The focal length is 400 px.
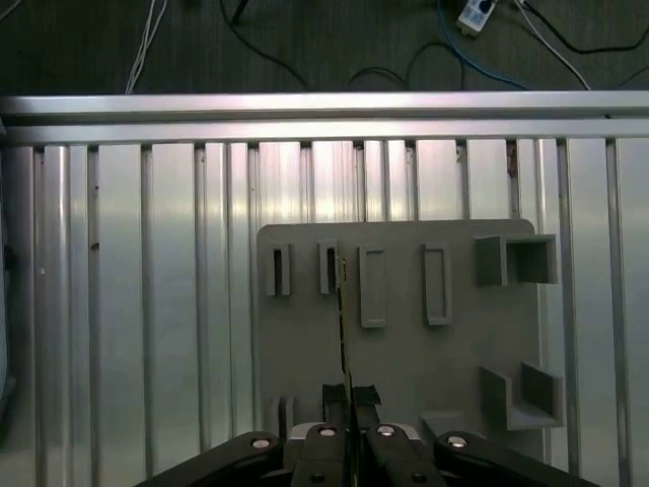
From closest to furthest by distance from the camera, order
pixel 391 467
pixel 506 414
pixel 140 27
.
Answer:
pixel 391 467, pixel 506 414, pixel 140 27

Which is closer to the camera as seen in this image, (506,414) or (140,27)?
(506,414)

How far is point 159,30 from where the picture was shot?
1.143 m

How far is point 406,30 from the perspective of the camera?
1163 millimetres

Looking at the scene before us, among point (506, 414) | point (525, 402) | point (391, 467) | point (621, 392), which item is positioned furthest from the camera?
point (621, 392)

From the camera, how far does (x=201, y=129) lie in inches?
11.90

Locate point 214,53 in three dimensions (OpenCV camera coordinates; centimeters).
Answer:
(-31.0, -56.2, 114.3)

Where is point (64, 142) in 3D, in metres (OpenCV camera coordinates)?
(-0.193, -0.080, 0.298)

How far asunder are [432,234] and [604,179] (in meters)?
0.148

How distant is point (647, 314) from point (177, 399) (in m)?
0.364

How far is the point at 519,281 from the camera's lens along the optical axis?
29.9 cm

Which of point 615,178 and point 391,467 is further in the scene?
point 615,178

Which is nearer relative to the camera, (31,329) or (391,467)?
(391,467)

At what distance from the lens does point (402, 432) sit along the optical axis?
0.364ft

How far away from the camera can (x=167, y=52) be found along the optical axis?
1141mm

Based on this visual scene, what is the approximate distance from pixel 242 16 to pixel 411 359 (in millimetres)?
1176

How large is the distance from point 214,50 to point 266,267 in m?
1.081

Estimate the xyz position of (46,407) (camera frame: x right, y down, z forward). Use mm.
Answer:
(-203, 116, 291)

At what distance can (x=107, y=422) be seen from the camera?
0.959ft

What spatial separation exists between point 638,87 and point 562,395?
1368 mm

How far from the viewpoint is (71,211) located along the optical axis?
29.8cm

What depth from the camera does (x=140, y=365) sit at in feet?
0.966

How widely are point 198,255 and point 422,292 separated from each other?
16.9cm
